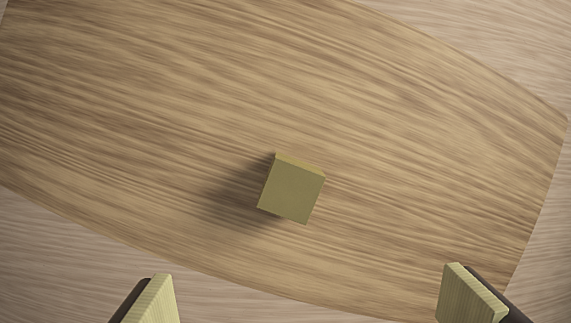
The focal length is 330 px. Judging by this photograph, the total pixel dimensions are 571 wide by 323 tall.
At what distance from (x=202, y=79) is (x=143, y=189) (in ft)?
0.352

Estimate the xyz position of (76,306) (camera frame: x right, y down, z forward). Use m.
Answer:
(-0.229, 0.156, 0.289)

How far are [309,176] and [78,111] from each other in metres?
0.214

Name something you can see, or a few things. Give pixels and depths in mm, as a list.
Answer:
- cube [291,188]: 233 mm

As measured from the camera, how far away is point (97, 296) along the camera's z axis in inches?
11.30

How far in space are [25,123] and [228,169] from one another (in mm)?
216

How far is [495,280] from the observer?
0.293 metres

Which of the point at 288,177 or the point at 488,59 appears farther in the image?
the point at 488,59

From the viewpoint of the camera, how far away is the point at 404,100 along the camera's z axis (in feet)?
0.866

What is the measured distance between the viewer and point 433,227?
0.281 metres

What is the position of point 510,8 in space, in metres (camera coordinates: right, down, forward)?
(0.221, -0.154, 0.252)

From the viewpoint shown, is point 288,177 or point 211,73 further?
point 211,73

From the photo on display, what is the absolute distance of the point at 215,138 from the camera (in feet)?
0.872

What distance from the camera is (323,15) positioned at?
0.829 feet

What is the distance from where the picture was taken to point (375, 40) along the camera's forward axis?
0.256 m

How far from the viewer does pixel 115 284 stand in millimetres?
285

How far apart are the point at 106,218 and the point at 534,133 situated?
426 mm
